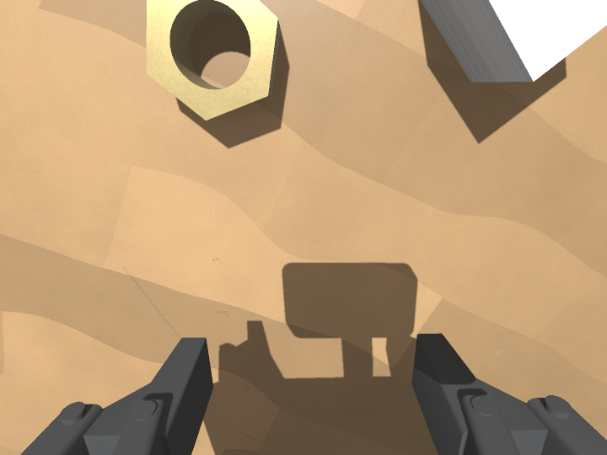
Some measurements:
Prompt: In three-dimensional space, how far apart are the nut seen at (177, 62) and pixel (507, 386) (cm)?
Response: 22.2 cm

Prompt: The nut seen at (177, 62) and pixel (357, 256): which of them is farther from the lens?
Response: Pixel (357, 256)

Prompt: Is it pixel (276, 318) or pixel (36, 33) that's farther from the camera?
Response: Pixel (276, 318)

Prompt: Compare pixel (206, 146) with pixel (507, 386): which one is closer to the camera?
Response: Pixel (206, 146)

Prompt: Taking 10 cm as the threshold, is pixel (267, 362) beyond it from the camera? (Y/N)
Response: Y

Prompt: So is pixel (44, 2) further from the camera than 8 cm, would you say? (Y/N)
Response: Y

